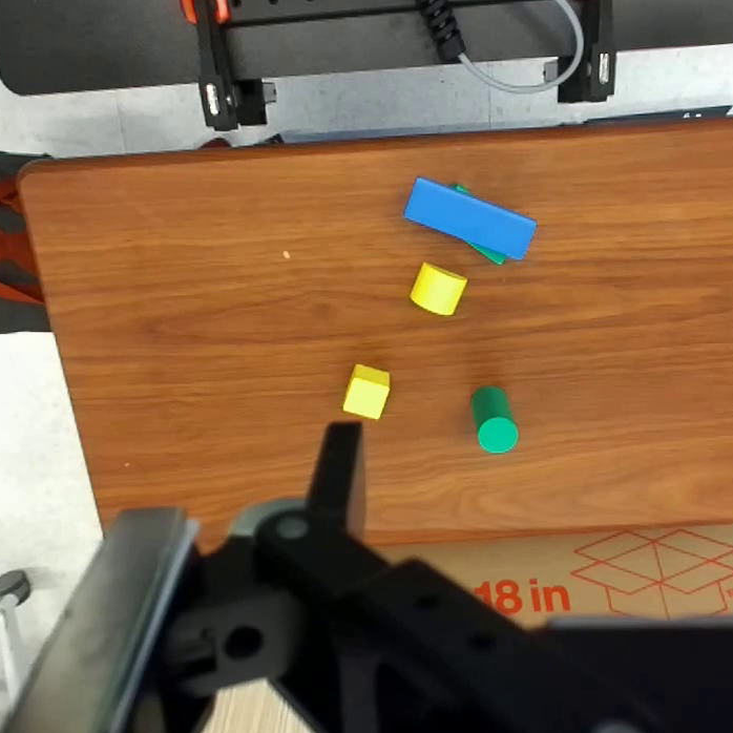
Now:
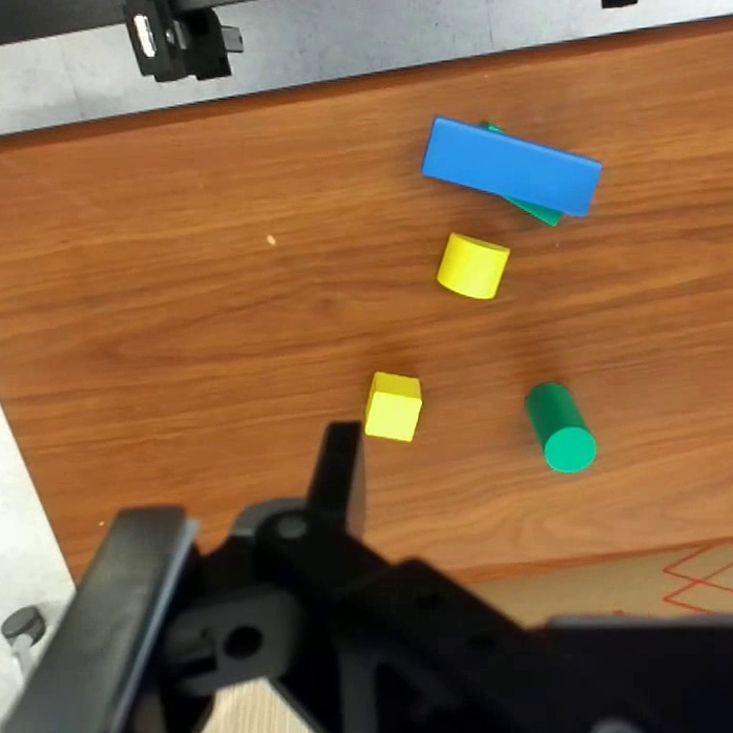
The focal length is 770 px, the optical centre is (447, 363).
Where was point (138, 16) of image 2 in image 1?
[208, 85]
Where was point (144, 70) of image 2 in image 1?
[208, 123]
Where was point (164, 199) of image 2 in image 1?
[208, 215]
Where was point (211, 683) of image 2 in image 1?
on the gripper
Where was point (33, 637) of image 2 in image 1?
[18, 598]
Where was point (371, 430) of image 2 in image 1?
[348, 408]
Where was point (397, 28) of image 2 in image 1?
[409, 81]
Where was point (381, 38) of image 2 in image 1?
[394, 88]
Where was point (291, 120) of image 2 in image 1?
[311, 166]
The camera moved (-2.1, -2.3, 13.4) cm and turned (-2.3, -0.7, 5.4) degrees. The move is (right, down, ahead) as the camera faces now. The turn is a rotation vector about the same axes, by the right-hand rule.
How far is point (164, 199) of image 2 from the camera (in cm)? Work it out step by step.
Same point in image 1: (208, 215)
Lens distortion: small
Corrected for the turn = (208, 215) rotated by (2.3, 0.7, -5.4) degrees = (202, 206)
Disparity in x = 202 - 164 = 38 px
Pixels from centre = 202 - 447 = -245 px
Depth = (focal length · move right - pixels from centre · move ahead) / disparity = (770 · (-2.1) - (-245) · 13.4) / 38 = (-1617 - (-3283)) / 38 = 1666 / 38 = 43.8 cm
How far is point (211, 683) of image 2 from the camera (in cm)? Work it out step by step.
Same point in image 1: it moves with the camera, so can't triangulate
Depth by eye ≈ 11.3 cm
